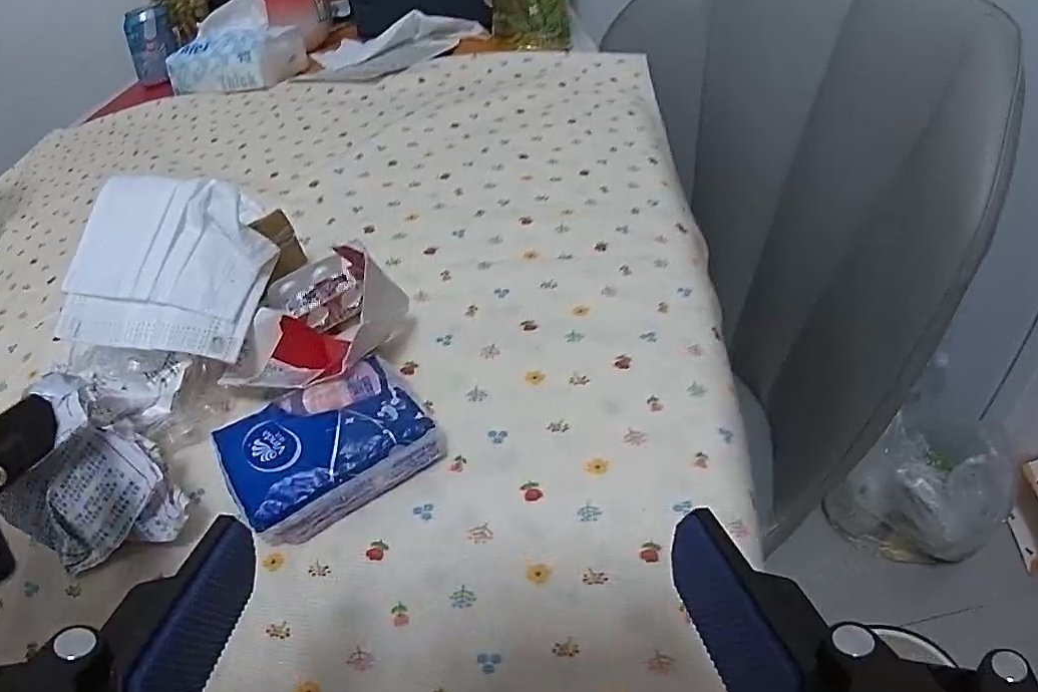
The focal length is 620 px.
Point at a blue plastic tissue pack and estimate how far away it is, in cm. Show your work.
Location: (336, 442)
Edges: (235, 499), (415, 400)
Span in the image = √((415 − 235)² + (499 − 400)²) = 205 px
Actual span ≈ 7.3 cm
Distance from the camera = focal length × actual span ÷ span in the image = 620 × 7.3 ÷ 205 = 22.1 cm
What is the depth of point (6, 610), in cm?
17.8
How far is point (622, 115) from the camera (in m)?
0.452
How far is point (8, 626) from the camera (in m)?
0.174
